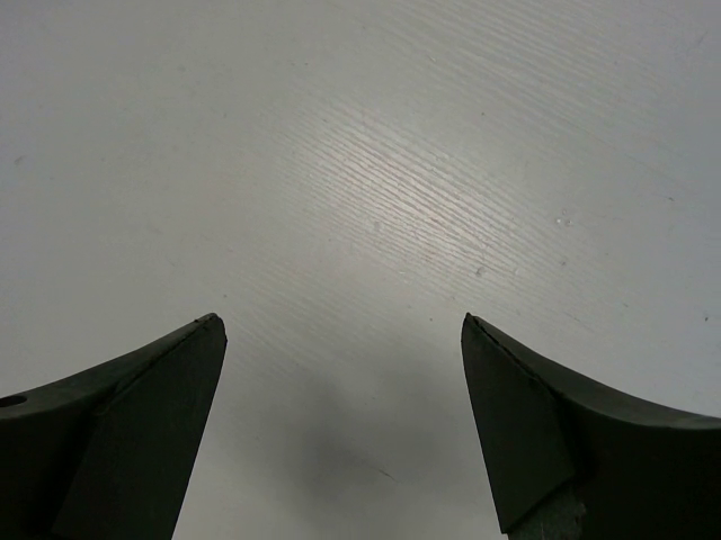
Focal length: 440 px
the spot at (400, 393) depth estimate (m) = 0.256
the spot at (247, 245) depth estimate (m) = 0.265
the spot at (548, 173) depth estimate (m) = 0.250
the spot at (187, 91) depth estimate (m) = 0.270
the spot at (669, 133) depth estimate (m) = 0.245
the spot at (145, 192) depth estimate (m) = 0.271
